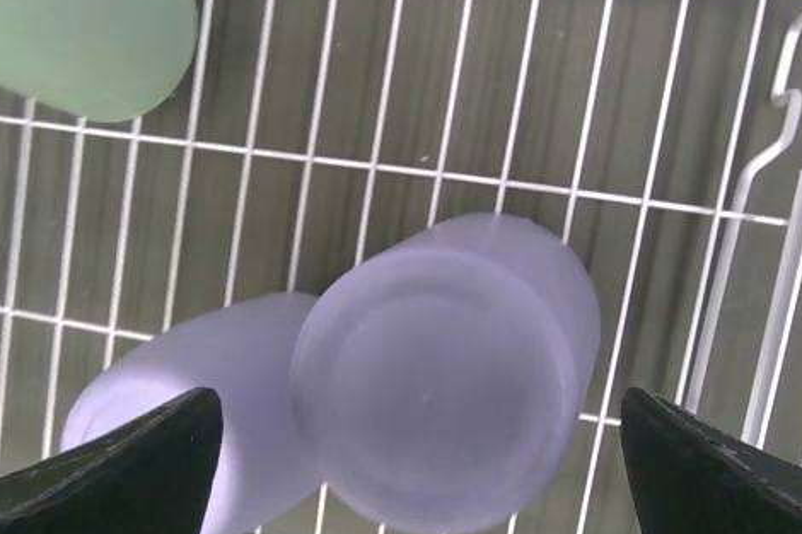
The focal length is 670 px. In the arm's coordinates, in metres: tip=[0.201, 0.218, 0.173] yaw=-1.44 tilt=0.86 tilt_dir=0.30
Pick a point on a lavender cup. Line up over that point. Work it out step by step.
Lavender cup: at (446, 357)
Going straight down, the gripper lands at: (420, 403)
Offset right in the picture ≈ 0.008 m
Offset up in the picture ≈ 0.012 m
Picture right, in the arm's axes = (cos(yaw), sin(yaw)) = (cos(-1.44), sin(-1.44)) = (0.130, -0.991)
Picture up, in the arm's axes = (-sin(yaw), cos(yaw)) = (0.991, 0.130)
Move = offset right × picture right + offset up × picture up = 0.008 × (0.130, -0.991) + 0.012 × (0.991, 0.130) = (0.013, -0.006) m
Goal = tip + move = (0.201, 0.218) + (0.013, -0.006) = (0.214, 0.212) m
Length of the move = √(0.013² + (-0.006)²) = 0.014 m
Lined up to begin with (within 0.02 m)? 0.014 < 0.02, so yes
